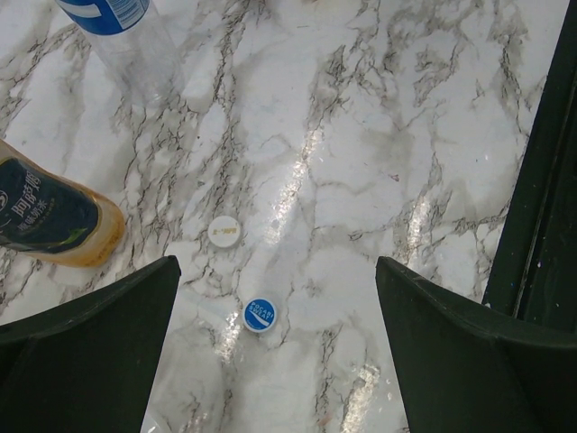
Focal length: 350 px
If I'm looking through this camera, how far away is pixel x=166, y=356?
0.294m.
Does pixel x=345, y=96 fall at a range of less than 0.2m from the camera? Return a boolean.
False
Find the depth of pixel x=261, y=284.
0.309m.
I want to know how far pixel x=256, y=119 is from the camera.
0.347m.
